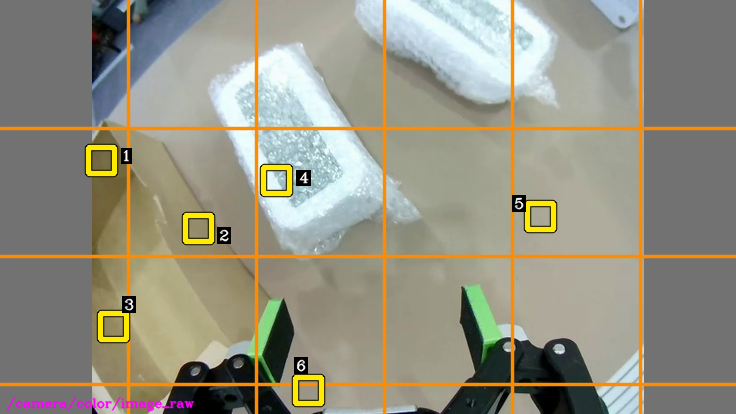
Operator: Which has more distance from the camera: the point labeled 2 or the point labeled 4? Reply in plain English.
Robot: The point labeled 2 is further away.
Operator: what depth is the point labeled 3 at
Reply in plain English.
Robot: About 10.0 in from the camera.
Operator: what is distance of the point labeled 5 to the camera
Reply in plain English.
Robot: Close to 9.0 in.
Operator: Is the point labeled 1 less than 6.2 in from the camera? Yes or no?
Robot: No.
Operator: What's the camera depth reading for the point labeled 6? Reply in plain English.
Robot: Maybe 9.6 in.
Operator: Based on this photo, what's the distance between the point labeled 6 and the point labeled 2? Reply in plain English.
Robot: Around 6.7 in, point to point.
